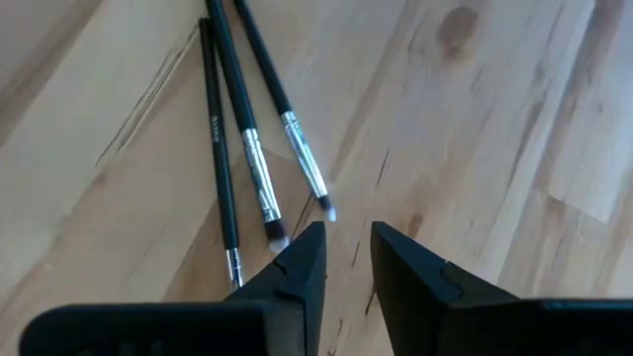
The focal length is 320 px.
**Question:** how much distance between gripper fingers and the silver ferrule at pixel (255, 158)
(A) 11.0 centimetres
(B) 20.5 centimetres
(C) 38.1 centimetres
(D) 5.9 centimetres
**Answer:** (D) 5.9 centimetres

